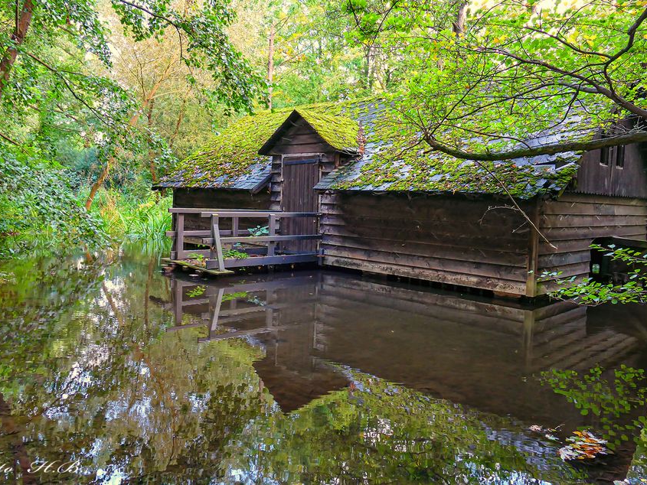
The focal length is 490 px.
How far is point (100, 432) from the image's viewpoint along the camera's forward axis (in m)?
3.77

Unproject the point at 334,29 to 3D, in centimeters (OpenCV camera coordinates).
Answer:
(57, -1132, 2622)

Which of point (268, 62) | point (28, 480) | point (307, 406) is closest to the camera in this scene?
point (28, 480)

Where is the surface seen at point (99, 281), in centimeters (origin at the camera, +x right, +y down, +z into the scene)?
(-479, 84, 1054)

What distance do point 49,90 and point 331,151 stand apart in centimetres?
675

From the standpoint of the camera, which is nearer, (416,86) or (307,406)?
(307,406)

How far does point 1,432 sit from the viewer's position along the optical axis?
3705mm

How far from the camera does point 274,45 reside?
29326 mm

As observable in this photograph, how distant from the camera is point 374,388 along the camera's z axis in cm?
490

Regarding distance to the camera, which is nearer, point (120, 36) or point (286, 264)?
point (286, 264)

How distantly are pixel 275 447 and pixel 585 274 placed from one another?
1047 centimetres

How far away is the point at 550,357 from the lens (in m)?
6.26

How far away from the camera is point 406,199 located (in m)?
11.7

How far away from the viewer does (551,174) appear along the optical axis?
30.3ft

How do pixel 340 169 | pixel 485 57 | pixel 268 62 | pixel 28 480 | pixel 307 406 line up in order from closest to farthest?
pixel 28 480 → pixel 307 406 → pixel 485 57 → pixel 340 169 → pixel 268 62

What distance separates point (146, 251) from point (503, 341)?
42.7 ft

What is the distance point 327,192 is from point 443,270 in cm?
404

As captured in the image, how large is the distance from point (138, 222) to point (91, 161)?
1074cm

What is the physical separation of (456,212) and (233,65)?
559 centimetres

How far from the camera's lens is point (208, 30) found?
8139mm

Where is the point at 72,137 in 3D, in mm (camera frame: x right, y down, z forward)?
(-10885, -4561, 21397)

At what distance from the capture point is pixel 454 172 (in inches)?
421

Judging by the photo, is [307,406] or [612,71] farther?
[612,71]
